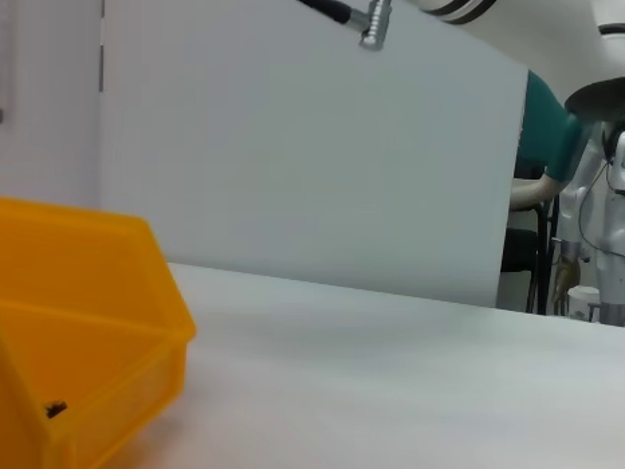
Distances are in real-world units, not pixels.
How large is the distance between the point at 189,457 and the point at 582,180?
187.6cm

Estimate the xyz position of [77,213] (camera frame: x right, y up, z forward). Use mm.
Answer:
(-133, 12, 471)

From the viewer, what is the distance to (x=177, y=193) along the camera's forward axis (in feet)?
2.647

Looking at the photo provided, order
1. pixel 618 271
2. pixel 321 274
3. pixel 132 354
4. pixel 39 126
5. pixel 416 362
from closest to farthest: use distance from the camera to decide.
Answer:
1. pixel 132 354
2. pixel 416 362
3. pixel 39 126
4. pixel 321 274
5. pixel 618 271

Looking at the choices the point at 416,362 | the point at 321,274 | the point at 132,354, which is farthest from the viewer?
the point at 321,274

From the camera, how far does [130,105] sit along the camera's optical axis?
0.795 meters

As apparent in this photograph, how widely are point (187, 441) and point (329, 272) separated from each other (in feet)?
1.127

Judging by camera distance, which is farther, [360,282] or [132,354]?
[360,282]

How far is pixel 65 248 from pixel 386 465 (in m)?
0.218

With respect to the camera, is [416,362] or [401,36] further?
[401,36]

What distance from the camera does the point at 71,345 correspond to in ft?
1.568

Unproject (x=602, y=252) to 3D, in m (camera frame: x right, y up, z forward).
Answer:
(0.656, -0.041, 1.831)

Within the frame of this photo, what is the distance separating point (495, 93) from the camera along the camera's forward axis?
72.0 centimetres

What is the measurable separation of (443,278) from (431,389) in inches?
8.72

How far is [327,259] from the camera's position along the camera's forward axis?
79.0 centimetres

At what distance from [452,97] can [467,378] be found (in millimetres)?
270

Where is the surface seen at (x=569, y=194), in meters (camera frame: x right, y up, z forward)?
(0.689, 0.106, 2.171)

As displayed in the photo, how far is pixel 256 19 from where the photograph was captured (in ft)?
2.461

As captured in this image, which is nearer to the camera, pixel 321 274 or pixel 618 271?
pixel 321 274

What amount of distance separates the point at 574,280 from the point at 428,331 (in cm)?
179.4

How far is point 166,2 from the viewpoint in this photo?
76.4cm

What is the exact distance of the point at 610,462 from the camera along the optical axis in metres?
0.480

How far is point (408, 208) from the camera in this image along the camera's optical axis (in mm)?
761
